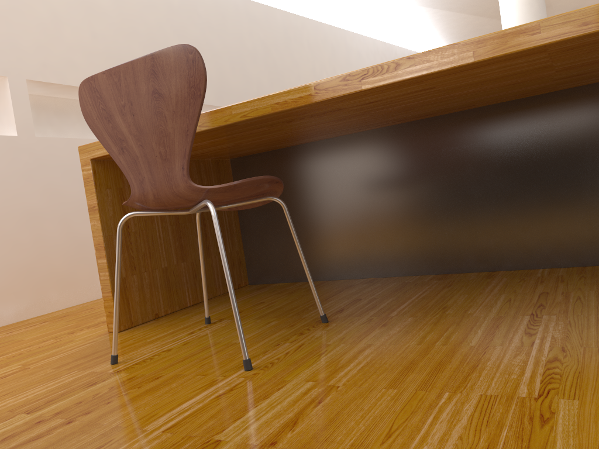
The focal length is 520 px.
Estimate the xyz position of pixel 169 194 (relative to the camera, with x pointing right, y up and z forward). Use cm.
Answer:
(-30, 7, 119)

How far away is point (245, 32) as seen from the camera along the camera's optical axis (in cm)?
391

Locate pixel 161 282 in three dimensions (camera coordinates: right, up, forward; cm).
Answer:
(-49, -20, 184)

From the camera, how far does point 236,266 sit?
2219 millimetres

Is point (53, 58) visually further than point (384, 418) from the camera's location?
Yes

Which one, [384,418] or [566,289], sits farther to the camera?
[566,289]

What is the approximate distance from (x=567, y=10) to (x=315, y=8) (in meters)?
4.75

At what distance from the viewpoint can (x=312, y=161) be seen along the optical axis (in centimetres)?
206

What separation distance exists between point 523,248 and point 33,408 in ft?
4.81

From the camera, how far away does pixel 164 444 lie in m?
0.78

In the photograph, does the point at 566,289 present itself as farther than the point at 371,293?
No

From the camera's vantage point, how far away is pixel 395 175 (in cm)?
190

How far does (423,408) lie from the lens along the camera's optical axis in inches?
30.5

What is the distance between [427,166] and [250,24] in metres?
2.65

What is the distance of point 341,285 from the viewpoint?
6.37 ft

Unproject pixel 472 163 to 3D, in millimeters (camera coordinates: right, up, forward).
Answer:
(589, 208, 1762)

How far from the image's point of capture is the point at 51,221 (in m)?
2.37

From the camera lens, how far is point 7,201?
220 cm

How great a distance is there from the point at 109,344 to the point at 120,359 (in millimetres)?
217

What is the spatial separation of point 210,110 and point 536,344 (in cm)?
95

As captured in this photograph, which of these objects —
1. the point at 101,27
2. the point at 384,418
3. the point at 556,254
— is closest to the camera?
the point at 384,418

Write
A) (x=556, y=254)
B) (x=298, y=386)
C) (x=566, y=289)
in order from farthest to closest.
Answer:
(x=556, y=254) → (x=566, y=289) → (x=298, y=386)

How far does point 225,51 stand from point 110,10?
3.30ft
